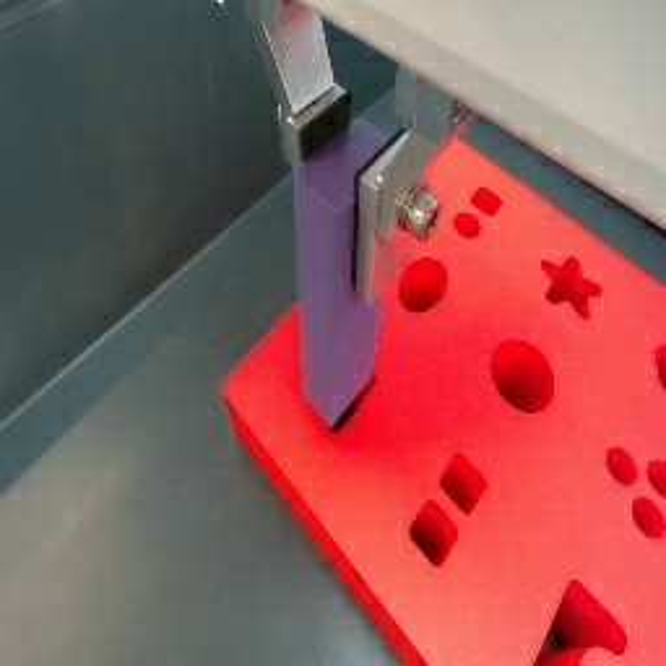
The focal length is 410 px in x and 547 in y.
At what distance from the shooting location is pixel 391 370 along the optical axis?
0.737 ft

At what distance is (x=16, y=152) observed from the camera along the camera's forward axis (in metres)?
0.22

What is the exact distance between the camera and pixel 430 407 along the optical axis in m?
0.22

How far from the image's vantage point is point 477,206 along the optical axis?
29.6cm

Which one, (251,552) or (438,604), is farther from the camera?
(251,552)

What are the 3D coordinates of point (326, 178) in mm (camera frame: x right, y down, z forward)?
(0, -36, 125)

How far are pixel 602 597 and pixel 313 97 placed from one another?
0.20 meters

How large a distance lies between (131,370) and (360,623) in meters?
0.19

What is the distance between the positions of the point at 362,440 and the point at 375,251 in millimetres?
100

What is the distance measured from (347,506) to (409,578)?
0.04 m

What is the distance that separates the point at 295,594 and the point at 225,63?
10.49 inches

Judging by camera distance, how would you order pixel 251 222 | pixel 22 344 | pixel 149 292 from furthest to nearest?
pixel 251 222
pixel 149 292
pixel 22 344

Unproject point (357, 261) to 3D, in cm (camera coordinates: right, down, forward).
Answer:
(1.1, -1.8, 13.6)

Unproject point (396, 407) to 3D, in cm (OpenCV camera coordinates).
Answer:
(3.8, 3.0, 21.6)

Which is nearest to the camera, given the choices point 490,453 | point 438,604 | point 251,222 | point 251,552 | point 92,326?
point 438,604

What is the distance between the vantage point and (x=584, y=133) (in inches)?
2.49

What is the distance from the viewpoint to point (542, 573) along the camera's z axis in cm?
18.2

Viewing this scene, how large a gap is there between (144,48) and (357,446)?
0.22 meters

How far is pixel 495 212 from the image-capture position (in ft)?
0.95

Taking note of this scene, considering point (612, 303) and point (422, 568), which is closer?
point (422, 568)

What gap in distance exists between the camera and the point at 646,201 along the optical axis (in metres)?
0.06

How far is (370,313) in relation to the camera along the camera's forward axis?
0.551ft

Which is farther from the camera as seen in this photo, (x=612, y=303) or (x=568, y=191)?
(x=568, y=191)
